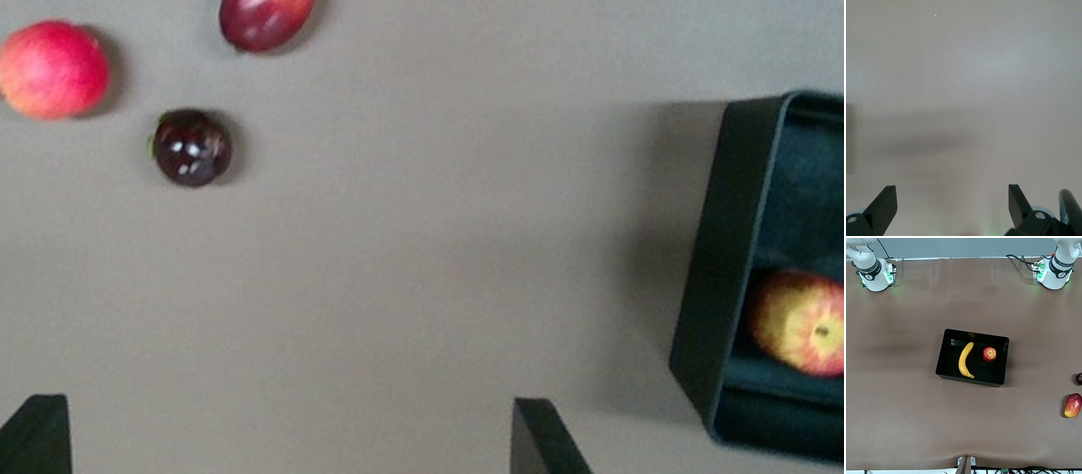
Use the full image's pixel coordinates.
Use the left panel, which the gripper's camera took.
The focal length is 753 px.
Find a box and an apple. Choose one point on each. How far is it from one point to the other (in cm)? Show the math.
Box: at (718, 259), depth: about 52.8 cm
Apple: at (812, 323), depth: about 51.5 cm
Gap across the image: about 7.3 cm
Depth gap = 52.8 - 51.5 = 1.3 cm
Straight-line distance = sqrt(gap across the image^2 + depth gap^2) = sqrt(7.3^2 + 1.3^2) = 7.4 cm
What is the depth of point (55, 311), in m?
0.629
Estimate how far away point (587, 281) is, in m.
0.591
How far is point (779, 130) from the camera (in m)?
0.469
